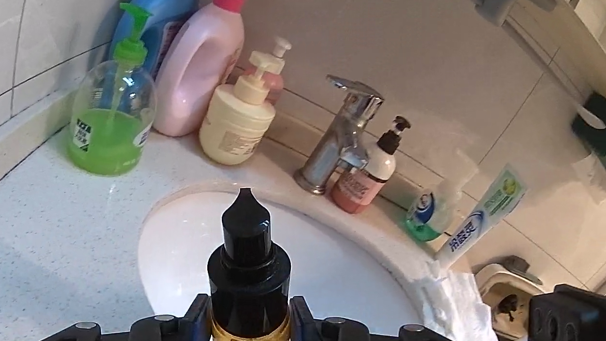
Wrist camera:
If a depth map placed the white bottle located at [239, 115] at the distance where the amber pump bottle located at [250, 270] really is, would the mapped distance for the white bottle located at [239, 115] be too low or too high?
too low

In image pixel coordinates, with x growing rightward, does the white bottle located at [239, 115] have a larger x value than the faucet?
no

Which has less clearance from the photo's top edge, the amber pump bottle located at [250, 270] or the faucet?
the faucet

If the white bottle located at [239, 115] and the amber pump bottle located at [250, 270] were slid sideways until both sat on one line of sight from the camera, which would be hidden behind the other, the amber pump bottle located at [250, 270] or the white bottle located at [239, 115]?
the white bottle

